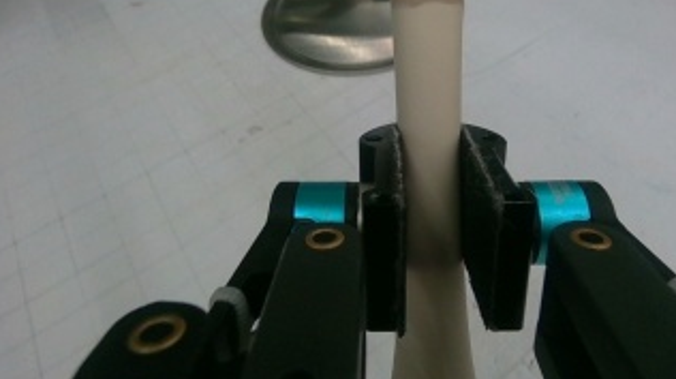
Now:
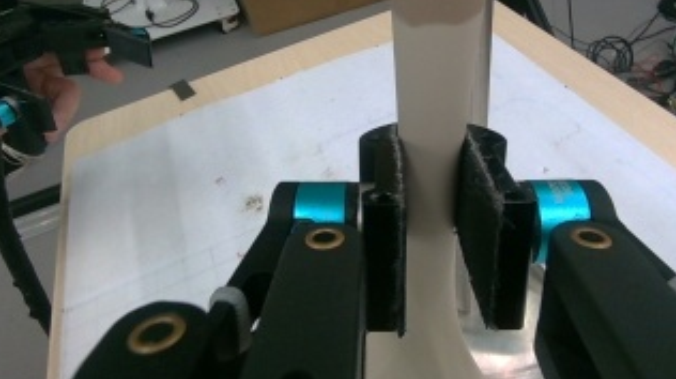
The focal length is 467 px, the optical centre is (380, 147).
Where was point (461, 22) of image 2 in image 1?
moved
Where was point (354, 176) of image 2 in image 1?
out of view
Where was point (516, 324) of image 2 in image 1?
on the gripper
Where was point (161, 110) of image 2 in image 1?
out of view
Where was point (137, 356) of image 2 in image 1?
on the gripper
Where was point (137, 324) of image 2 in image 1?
on the gripper
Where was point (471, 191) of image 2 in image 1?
on the gripper
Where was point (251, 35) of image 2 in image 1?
out of view
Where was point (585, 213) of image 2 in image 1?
on the gripper
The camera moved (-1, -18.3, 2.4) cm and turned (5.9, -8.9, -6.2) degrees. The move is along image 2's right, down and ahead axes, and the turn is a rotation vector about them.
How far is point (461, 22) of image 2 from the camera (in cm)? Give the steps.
Same point in image 1: it moved, so can't triangulate
Estimated depth ≈ 8.4 cm
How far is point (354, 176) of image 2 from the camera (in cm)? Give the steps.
Same point in image 1: out of view, so can't triangulate
Estimated depth ≈ 43.5 cm
